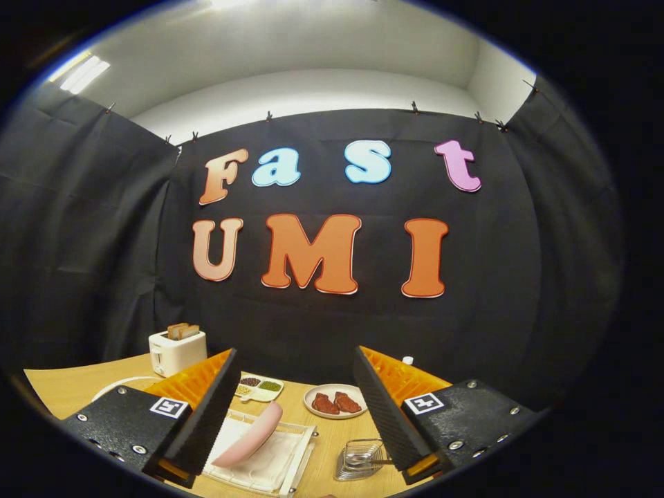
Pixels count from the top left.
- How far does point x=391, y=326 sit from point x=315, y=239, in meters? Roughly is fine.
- Looks like 0.41 meters.
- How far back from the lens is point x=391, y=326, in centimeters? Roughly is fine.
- About 66 centimeters.
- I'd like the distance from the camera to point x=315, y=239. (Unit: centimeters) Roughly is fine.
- It's 75 centimeters away.
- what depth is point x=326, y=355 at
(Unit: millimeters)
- Close to 676 millimeters.
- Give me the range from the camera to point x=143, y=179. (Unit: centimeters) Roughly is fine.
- It's roughly 77 centimeters from the lens.
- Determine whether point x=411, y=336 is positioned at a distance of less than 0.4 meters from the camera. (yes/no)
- no
